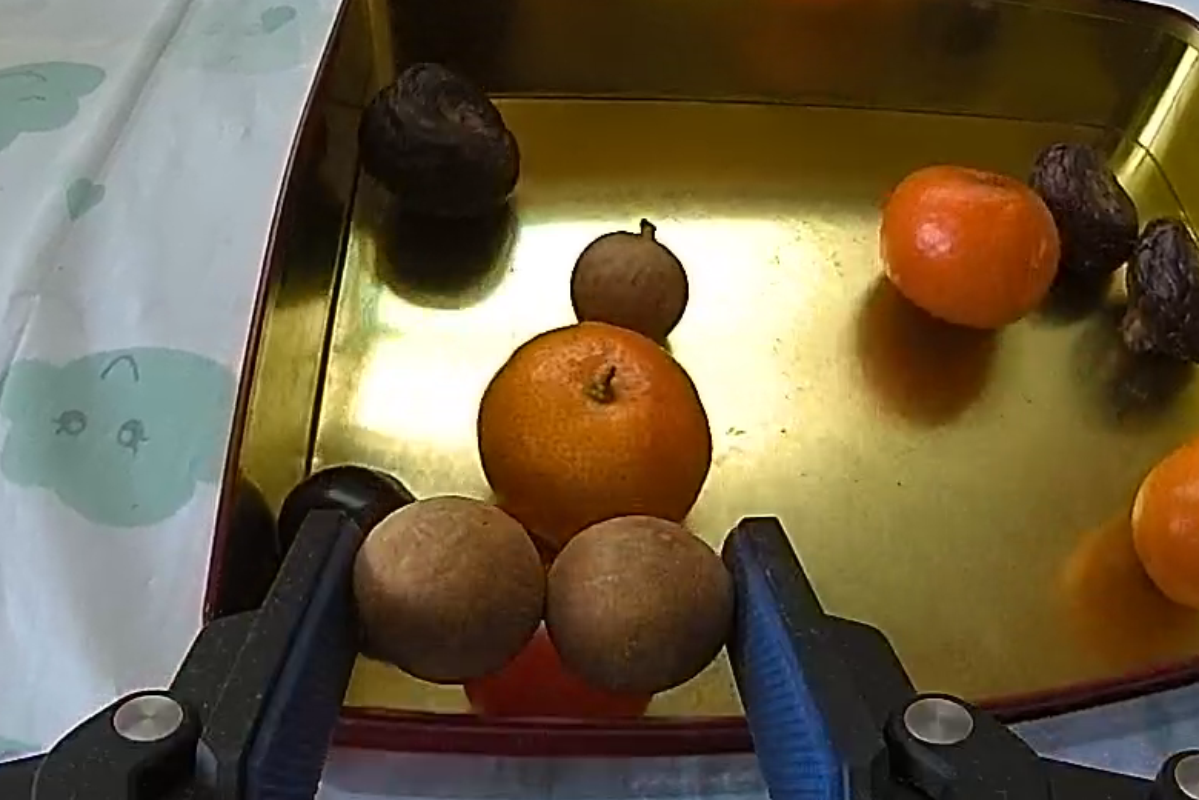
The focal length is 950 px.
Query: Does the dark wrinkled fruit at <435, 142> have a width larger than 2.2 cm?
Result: Yes.
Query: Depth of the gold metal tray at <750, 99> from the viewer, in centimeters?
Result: Depth: 25.3 cm.
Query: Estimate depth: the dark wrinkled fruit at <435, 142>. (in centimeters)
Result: It's about 20.9 cm away.
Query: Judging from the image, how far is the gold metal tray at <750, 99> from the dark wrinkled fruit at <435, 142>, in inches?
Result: Somewhere around 3.7 in.
